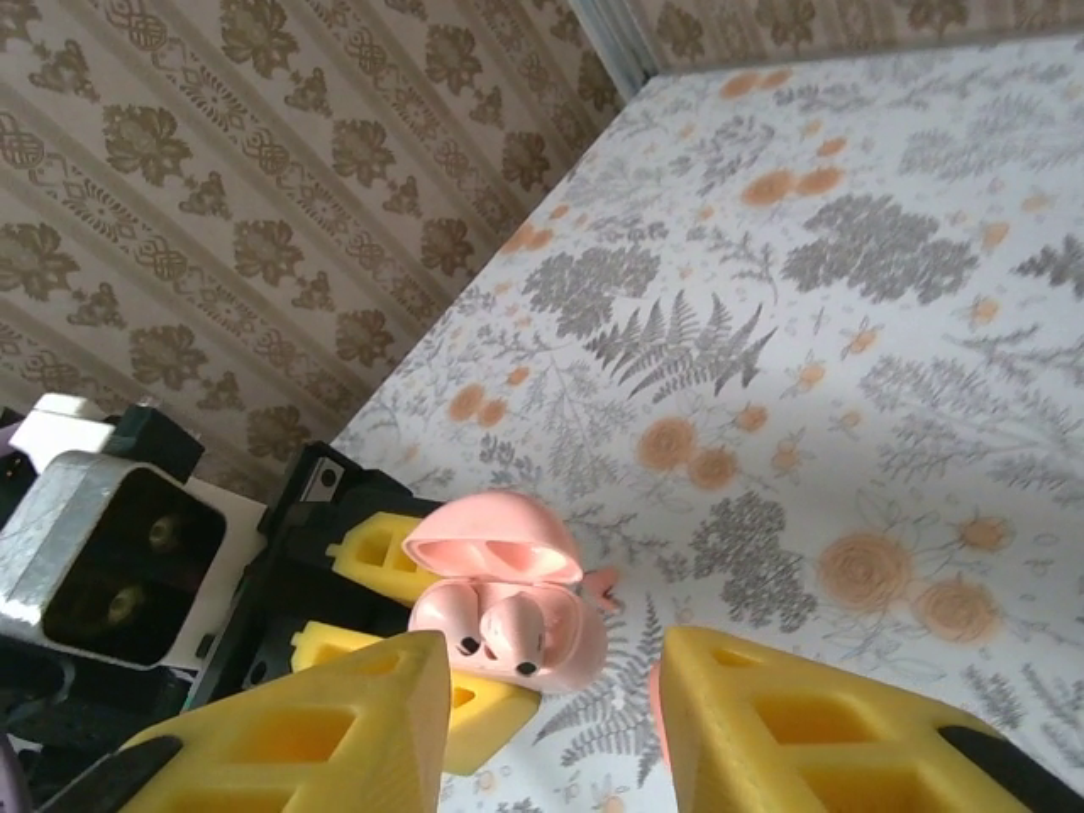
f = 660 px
Query: The case less wide than 2 centimeters?
Result: No
Query: Please work out how wide the earbud at 514,625 is. Measure in cm. Just the number.
Result: 1.4
Query: how far is it the case at 495,542 to the earbud at 514,625
Measure in cm. Just the number.
Result: 2.1
